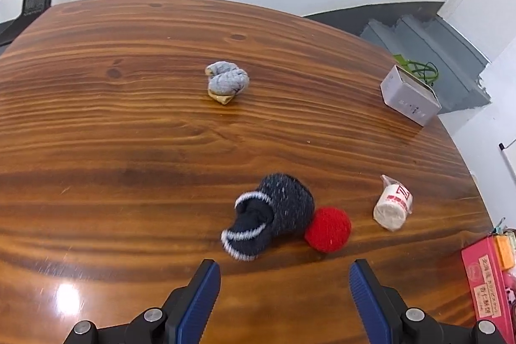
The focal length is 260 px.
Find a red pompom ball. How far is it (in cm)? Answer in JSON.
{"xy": [328, 232], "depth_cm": 21.7}
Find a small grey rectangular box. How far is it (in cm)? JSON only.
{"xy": [405, 94], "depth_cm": 41.3}
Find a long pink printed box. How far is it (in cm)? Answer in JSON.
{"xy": [480, 258], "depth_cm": 28.3}
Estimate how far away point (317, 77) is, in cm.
40.0
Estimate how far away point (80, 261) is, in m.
0.156
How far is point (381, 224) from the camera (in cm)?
27.7
